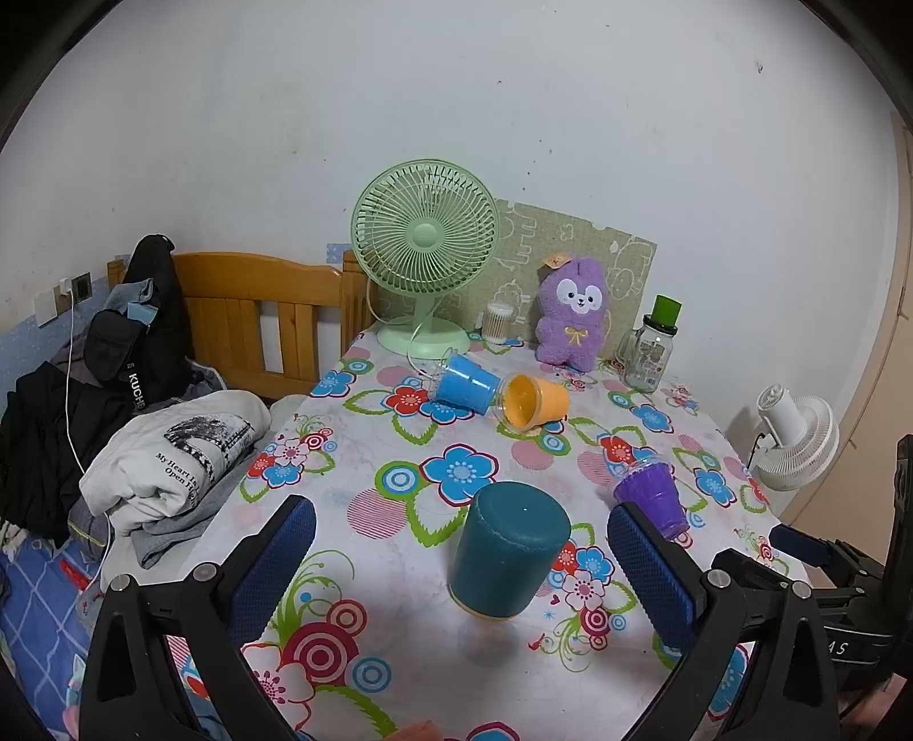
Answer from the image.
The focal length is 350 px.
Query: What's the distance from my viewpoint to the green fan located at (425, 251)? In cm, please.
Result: roughly 46.1 cm
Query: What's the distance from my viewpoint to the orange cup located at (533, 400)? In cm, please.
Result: roughly 43.9 cm
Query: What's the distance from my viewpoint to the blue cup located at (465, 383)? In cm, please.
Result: roughly 44.8 cm
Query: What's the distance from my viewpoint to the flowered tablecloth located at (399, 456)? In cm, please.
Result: roughly 37.8 cm
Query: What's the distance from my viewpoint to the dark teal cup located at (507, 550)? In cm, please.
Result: roughly 18.2 cm
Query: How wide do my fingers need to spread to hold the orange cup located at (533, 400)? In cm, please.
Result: roughly 9.0 cm
